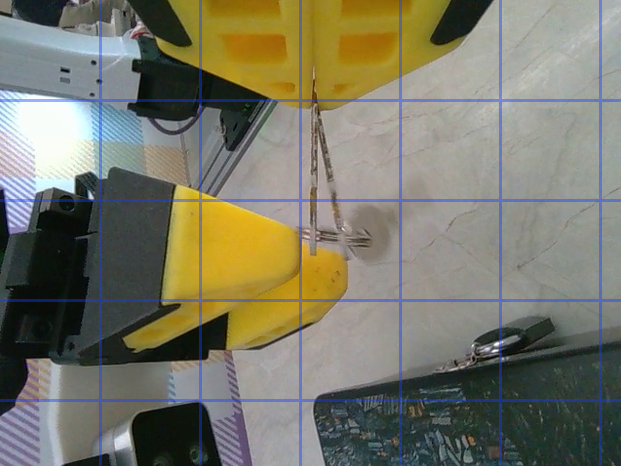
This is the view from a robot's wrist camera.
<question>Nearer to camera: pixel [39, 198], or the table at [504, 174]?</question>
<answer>pixel [39, 198]</answer>
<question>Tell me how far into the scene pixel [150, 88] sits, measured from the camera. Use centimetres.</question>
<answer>41.8 centimeters</answer>
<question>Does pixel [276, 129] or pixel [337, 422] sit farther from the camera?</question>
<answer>pixel [276, 129]</answer>
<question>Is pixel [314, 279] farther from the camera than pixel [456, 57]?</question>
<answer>no</answer>
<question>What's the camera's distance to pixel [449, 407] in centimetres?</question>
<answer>16.6 centimeters</answer>
